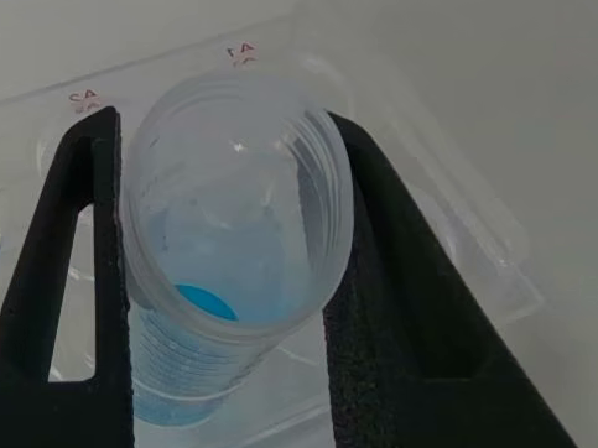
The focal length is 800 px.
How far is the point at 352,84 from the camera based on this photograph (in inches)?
11.05

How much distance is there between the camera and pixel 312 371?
0.728 ft

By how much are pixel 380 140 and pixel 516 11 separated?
0.089m

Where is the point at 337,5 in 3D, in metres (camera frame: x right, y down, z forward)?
(0.014, -0.082, 0.302)

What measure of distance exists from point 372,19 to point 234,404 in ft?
0.515

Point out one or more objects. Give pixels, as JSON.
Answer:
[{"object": "clear tube rack", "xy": [458, 217]}]

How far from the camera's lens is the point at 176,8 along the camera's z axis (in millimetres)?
291

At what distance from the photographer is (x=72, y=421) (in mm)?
74

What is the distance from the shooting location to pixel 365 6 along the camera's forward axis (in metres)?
0.304

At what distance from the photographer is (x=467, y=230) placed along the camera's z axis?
25.5 centimetres

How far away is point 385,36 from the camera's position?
0.974 ft

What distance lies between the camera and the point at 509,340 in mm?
237

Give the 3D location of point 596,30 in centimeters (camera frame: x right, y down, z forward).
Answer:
(10.7, -7.2, 31.2)
